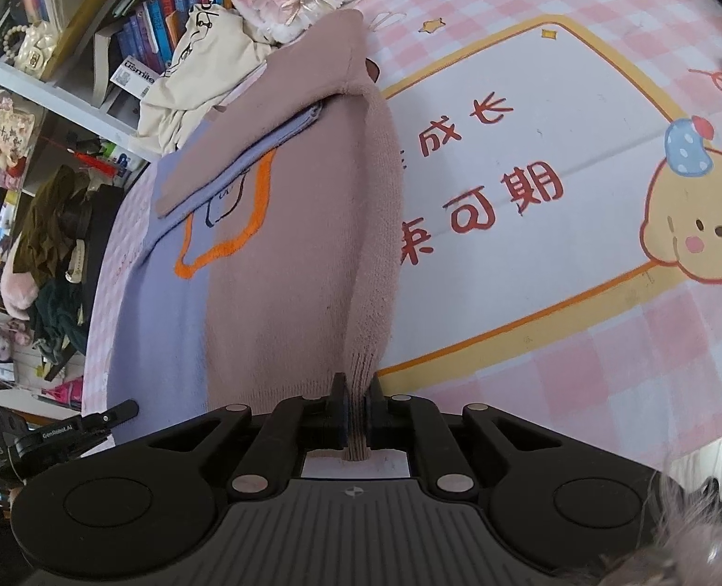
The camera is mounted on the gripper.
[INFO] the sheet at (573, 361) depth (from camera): 4.8 inches.
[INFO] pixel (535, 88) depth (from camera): 6.6 inches.
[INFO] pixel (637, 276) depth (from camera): 4.5 inches.
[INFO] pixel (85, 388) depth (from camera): 19.1 inches.
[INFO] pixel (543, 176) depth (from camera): 6.0 inches.
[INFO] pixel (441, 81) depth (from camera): 8.3 inches.
